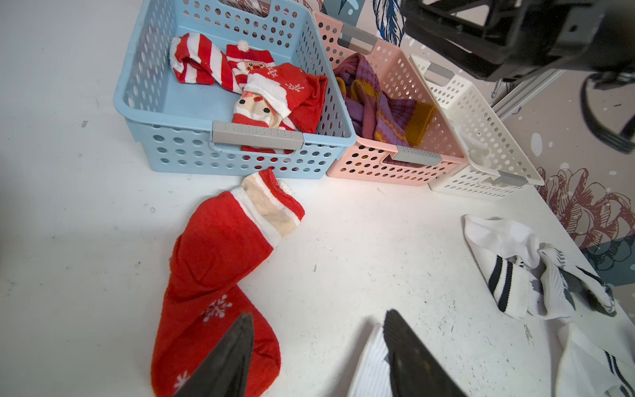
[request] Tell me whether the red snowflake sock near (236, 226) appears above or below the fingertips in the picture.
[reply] The red snowflake sock near (236, 226) appears above the fingertips in the picture.
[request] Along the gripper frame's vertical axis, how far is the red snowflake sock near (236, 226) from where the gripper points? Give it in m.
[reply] Move the gripper 0.039 m down.
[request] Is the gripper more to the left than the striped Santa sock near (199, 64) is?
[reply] no
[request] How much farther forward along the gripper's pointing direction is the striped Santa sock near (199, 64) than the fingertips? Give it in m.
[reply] 0.265 m or so.
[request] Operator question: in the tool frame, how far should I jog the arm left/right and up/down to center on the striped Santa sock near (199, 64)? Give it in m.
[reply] Move the gripper 0.150 m left and 0.098 m up.
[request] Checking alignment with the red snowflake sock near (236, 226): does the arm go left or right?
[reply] I'd say left.
